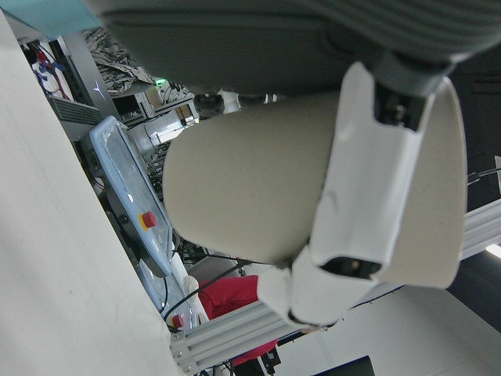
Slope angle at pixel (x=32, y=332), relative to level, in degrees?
Roughly 0°.
